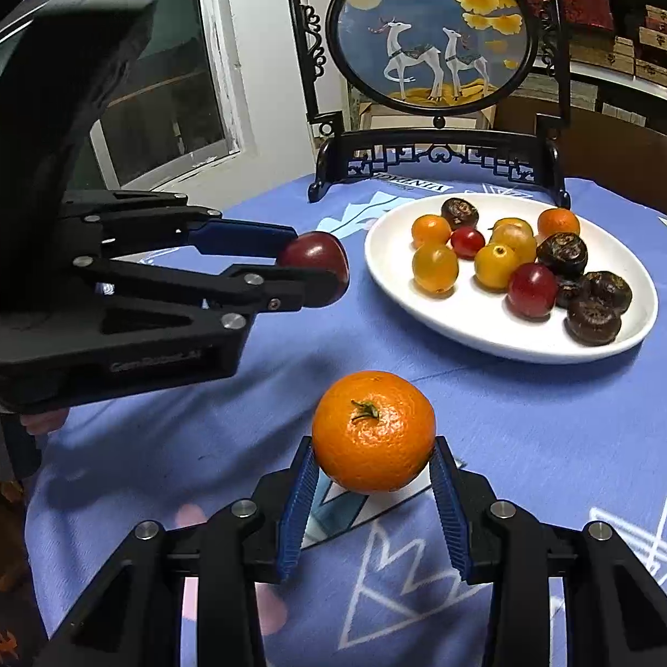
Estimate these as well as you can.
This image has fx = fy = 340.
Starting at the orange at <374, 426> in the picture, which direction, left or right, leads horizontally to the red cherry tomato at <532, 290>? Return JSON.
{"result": "right"}
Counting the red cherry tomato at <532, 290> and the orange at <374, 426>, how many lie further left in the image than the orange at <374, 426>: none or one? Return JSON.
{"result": "none"}
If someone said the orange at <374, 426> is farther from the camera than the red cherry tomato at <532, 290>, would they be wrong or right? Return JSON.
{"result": "wrong"}
